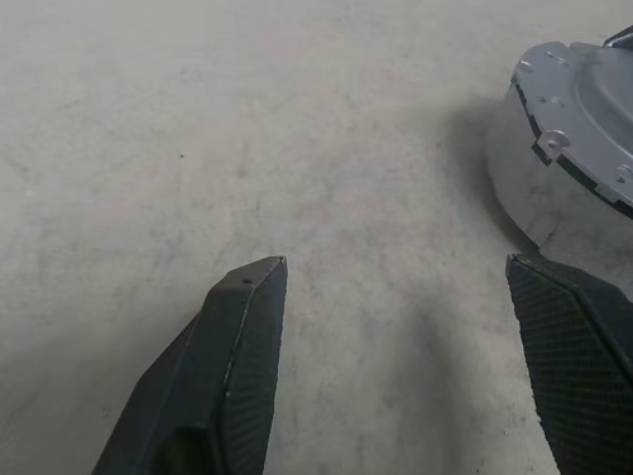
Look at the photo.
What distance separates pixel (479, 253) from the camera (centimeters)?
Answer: 13.8 centimeters.
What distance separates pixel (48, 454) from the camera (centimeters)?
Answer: 9.3 centimeters.
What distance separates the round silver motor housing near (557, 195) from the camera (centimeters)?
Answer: 11.8 centimeters.
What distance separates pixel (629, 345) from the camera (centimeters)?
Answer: 6.3 centimeters.
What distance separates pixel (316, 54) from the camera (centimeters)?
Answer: 19.3 centimeters.
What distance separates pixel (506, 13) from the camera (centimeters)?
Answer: 25.0 centimeters.
